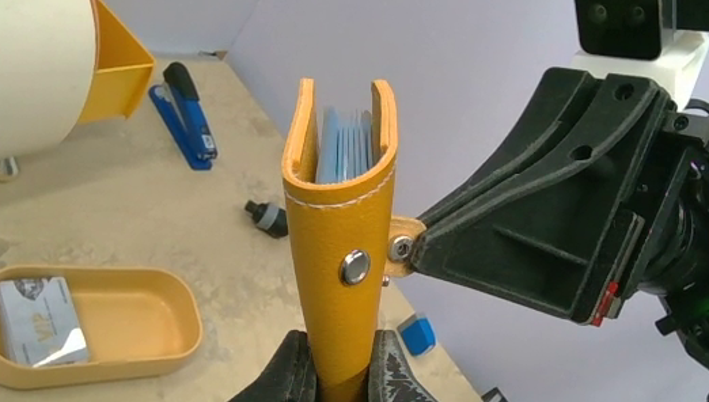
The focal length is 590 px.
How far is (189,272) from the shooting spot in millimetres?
675

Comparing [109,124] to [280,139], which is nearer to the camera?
[109,124]

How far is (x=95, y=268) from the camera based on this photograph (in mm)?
569

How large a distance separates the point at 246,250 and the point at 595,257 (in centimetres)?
57.8

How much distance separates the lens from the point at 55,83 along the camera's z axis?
498 mm

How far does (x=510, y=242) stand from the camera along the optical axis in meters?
0.219

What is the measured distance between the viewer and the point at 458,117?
2.750ft

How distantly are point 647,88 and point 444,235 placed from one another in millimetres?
102

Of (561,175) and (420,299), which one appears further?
(420,299)

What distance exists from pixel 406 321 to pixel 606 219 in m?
0.643

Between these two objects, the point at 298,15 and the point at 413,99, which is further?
the point at 298,15

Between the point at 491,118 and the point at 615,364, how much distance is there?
14.79 inches

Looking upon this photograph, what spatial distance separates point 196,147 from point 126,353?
0.318 meters

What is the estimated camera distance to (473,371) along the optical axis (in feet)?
2.877

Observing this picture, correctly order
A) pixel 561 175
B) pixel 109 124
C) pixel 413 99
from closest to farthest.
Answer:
pixel 561 175 → pixel 109 124 → pixel 413 99

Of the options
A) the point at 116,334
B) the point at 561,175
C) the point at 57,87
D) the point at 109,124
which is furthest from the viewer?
the point at 109,124

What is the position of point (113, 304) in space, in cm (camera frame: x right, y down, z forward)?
(-24.1, 10.5, 58.7)

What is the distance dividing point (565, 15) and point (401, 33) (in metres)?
0.237

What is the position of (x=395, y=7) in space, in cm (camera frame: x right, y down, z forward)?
(6.2, -28.1, 87.1)

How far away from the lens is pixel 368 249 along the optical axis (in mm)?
101

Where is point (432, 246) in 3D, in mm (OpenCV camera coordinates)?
(27, 16, 199)

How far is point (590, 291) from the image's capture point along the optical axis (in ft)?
0.748

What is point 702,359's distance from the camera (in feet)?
1.058
